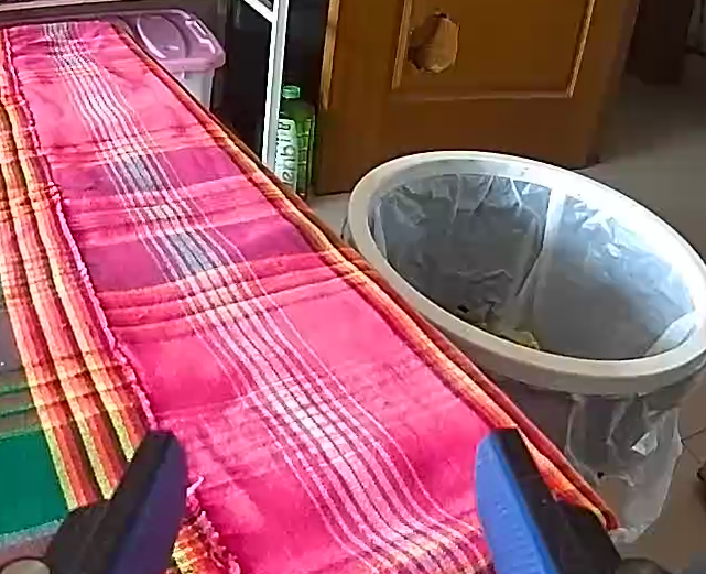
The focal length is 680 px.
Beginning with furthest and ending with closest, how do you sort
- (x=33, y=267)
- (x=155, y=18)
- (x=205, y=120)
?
(x=155, y=18)
(x=205, y=120)
(x=33, y=267)

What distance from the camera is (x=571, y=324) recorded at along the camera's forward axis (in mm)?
514

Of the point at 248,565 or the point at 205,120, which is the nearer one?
the point at 248,565

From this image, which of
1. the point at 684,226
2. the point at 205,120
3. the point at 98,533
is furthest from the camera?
the point at 684,226

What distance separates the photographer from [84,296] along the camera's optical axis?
239 millimetres

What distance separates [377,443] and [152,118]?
26.2 centimetres

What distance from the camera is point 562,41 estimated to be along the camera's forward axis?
4.709 feet

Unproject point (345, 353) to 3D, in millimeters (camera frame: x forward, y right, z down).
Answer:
(237, -3, 23)

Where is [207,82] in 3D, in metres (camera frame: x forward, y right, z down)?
(1.101, -0.247, -0.349)

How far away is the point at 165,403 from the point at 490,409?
10.6 centimetres

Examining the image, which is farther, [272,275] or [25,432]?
[272,275]

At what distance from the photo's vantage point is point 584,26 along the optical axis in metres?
1.443

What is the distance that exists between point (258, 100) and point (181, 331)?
3.767 feet

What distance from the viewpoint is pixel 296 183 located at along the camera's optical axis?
1308 millimetres

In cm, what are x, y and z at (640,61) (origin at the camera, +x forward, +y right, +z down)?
(259.1, 123.2, -95.0)

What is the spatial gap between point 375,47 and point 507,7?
31.9 cm

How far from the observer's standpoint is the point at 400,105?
1349mm

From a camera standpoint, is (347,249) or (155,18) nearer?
(347,249)

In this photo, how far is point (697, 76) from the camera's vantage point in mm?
2802

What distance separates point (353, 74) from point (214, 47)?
283mm

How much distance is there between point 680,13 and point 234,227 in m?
2.992

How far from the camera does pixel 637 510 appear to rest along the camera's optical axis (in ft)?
1.293

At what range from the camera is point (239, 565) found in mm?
157
